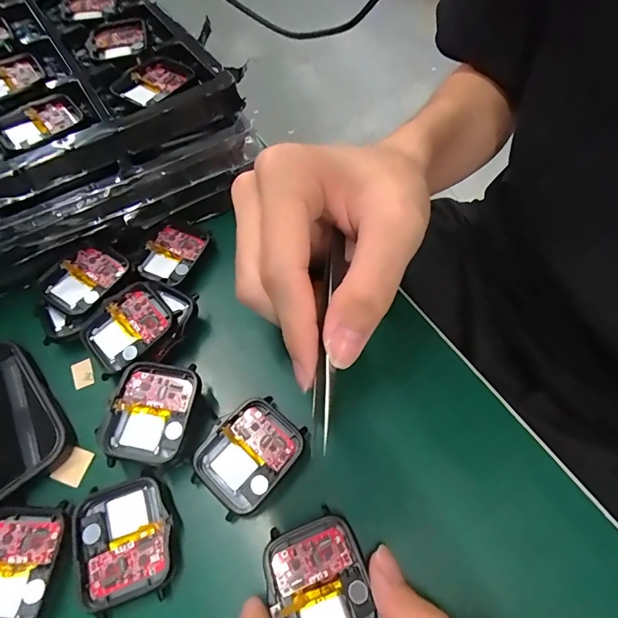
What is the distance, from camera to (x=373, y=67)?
1803mm

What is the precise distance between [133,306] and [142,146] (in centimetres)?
8.5

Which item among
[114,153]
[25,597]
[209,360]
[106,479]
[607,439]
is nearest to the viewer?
[25,597]

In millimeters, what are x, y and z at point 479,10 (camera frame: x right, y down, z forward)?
(136, -238, 323)

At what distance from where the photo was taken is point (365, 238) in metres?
0.17

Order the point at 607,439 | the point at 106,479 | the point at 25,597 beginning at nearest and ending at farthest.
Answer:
1. the point at 25,597
2. the point at 106,479
3. the point at 607,439

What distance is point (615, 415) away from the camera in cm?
34.1

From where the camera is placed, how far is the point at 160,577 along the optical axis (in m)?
0.16

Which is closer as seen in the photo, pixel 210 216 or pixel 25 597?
pixel 25 597

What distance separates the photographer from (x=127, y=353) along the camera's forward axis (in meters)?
0.20

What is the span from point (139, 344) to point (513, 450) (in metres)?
0.19

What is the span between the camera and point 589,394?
0.36 m

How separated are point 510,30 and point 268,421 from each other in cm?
33.6

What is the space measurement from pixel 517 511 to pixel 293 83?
167.3 cm

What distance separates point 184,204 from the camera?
0.806 ft

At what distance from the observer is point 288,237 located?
16.5 cm

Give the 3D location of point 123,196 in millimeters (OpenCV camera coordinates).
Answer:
(-101, -61, 220)

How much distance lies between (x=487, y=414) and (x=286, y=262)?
131 mm

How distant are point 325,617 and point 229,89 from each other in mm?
250

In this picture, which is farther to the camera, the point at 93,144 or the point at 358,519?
the point at 93,144

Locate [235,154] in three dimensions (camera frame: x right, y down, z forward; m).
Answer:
(-0.044, -0.092, 0.241)

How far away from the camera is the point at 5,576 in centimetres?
16.1

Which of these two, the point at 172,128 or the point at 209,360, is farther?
the point at 209,360
